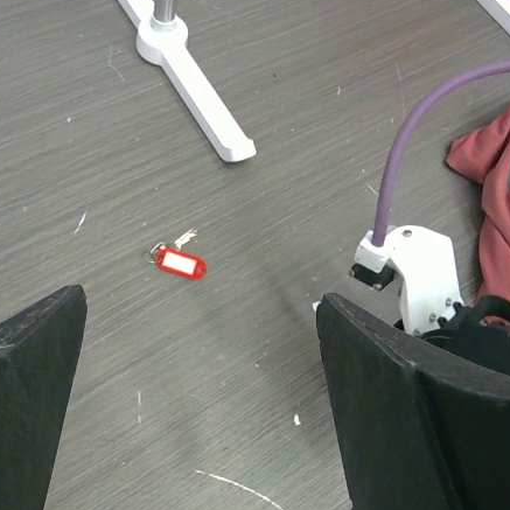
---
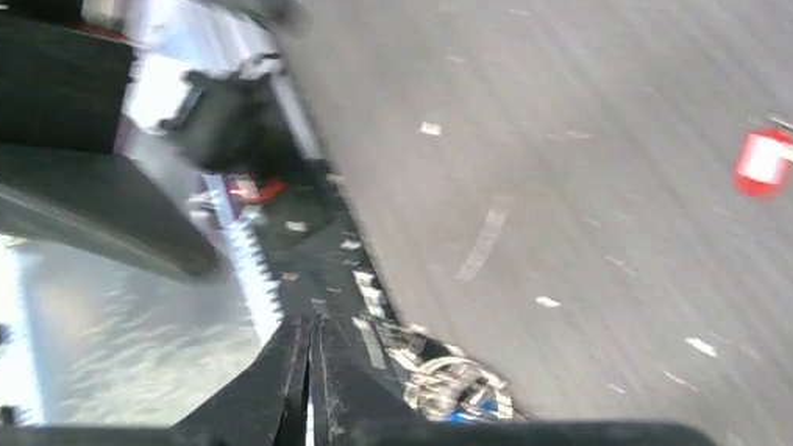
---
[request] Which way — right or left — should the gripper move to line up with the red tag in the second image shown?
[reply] right
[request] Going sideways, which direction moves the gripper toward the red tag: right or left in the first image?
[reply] left
